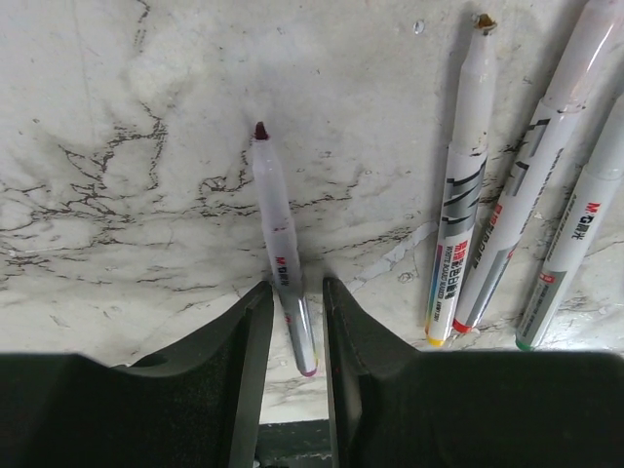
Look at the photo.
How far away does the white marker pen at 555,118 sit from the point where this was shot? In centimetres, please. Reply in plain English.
The white marker pen at 555,118 is at a depth of 9.1 cm.
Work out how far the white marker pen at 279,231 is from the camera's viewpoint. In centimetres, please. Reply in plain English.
In this image, the depth of the white marker pen at 279,231 is roughly 12.0 cm.
